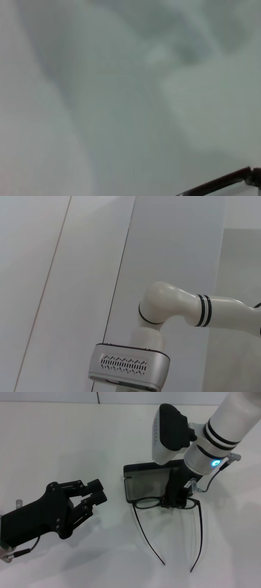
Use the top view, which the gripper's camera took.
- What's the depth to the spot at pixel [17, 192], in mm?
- I'd estimate 242 millimetres.
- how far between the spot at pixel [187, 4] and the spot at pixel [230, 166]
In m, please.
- roughly 0.098 metres
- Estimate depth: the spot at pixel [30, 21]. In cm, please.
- About 27.6 centimetres.
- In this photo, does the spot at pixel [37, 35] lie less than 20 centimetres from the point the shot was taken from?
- Nope
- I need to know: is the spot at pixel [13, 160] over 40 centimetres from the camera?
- Nope
